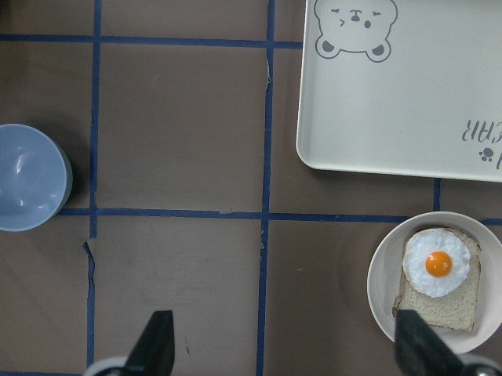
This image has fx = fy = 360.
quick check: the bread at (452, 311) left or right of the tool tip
right
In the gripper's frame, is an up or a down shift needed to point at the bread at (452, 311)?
down
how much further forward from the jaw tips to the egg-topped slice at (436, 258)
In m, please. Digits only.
0.313
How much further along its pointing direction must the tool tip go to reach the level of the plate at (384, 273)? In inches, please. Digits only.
13.2
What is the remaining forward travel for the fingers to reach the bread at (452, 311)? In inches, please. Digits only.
12.6
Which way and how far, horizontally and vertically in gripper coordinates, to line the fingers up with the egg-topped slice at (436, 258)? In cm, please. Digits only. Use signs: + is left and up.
[-23.0, -6.8]
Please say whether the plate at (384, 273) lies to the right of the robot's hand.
Yes.
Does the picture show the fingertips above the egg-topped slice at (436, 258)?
No.
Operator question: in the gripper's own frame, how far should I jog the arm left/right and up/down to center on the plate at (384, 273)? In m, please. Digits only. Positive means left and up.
[-0.170, -0.096]
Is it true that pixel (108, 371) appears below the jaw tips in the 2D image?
Yes.
